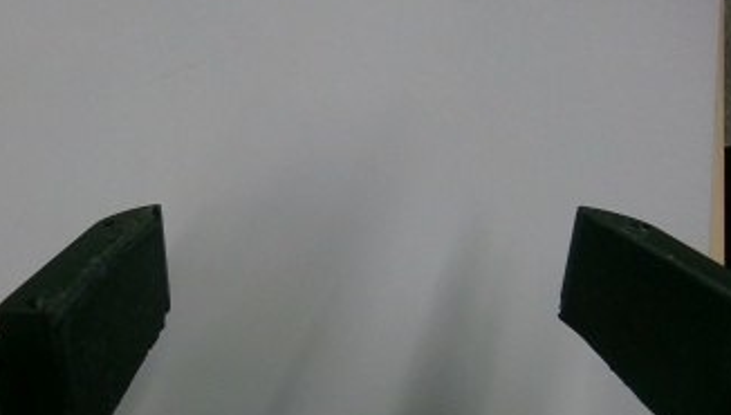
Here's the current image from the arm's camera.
Seen from the camera, the spot at pixel x=315, y=191 lies at a depth of 17.1 centimetres.
From the viewpoint of this photo, the spot at pixel x=126, y=124 is 17.9 centimetres away.
The spot at pixel x=725, y=375 lies at roughly 7.1 centimetres from the camera.
Behind the spot at pixel x=373, y=342, at a greater camera distance, sits the spot at pixel x=41, y=111, by 3.3 centimetres.
